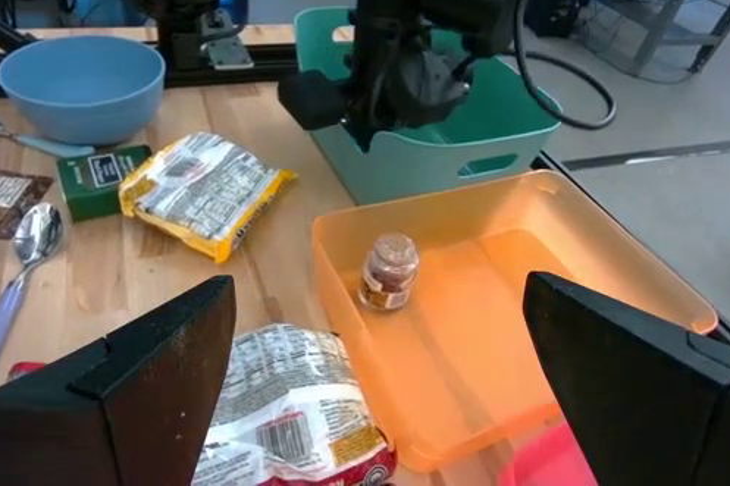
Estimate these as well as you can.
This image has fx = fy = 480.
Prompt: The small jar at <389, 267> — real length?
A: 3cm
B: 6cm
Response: B

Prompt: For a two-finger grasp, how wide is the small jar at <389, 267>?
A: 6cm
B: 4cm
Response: B

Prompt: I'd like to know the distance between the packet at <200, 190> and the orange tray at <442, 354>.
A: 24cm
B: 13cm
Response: A

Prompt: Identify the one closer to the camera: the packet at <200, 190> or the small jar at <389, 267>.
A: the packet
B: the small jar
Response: B

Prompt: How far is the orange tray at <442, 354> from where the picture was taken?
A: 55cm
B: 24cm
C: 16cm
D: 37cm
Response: D

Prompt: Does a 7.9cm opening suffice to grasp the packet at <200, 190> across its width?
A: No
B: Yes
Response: A

